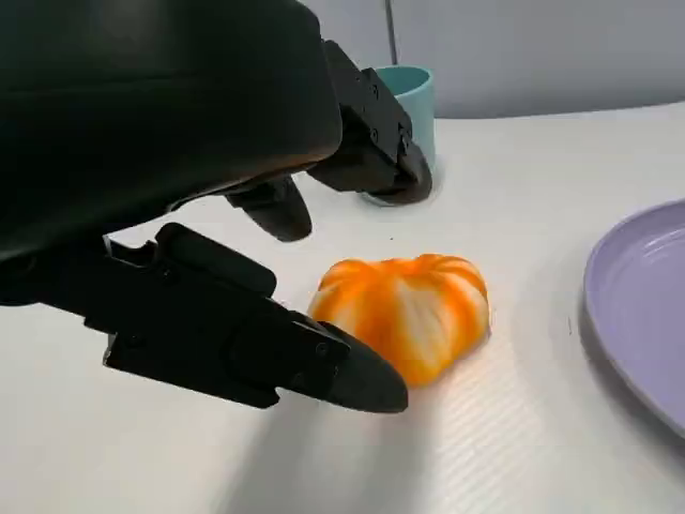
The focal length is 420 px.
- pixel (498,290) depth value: 27 cm.
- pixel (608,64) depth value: 42 cm.
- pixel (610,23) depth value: 39 cm.
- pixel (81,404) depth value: 26 cm.
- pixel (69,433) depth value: 25 cm.
